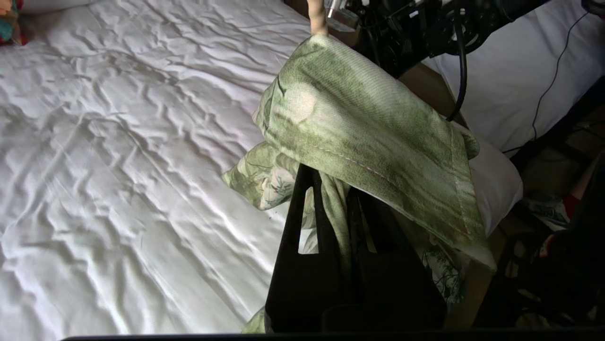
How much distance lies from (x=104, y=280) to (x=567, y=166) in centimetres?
177.0

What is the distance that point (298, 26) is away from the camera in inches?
31.81

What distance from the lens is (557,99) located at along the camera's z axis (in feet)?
3.191

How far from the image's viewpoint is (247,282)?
452 millimetres

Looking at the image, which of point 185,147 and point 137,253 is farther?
point 185,147

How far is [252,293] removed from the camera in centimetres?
44.5

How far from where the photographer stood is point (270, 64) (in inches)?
28.09

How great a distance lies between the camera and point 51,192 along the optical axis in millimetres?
487

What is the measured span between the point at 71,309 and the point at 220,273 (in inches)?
7.56

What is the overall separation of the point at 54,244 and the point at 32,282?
0.179 feet

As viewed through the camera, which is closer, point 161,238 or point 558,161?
point 161,238

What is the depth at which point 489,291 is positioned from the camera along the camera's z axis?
1.651 feet

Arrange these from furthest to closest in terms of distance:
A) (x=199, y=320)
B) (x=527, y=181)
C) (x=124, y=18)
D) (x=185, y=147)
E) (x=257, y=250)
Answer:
(x=527, y=181), (x=124, y=18), (x=185, y=147), (x=257, y=250), (x=199, y=320)

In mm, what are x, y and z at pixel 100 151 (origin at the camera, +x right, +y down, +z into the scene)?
(-350, -45, 536)

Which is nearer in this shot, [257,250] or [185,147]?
[257,250]

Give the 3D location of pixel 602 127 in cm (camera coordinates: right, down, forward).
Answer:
(143.8, -23.9, 145.7)

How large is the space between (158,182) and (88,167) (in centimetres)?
11.8

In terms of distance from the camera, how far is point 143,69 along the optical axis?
0.656 metres

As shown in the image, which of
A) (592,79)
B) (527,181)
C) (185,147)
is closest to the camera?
(185,147)

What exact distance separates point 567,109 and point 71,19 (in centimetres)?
144.3

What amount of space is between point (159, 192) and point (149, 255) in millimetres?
105

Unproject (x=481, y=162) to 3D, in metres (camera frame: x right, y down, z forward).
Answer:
(0.376, -0.031, 0.638)

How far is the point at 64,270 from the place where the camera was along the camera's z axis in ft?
1.401
